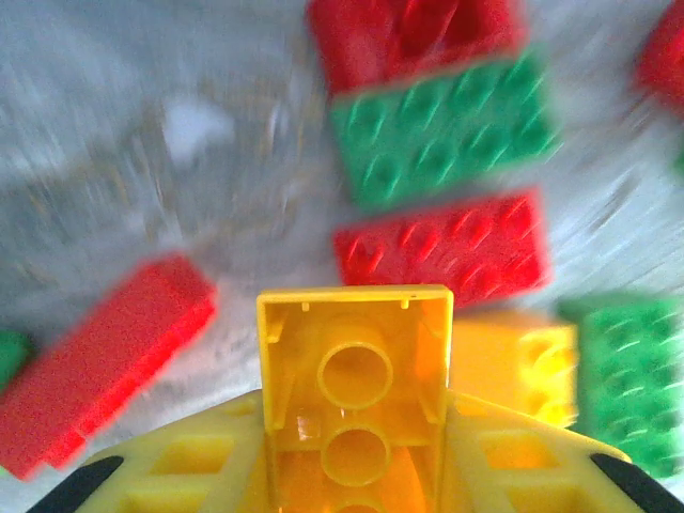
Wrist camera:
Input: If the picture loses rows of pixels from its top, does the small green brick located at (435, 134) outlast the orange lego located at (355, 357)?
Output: no
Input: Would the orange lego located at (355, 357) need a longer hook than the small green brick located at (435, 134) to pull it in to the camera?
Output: no
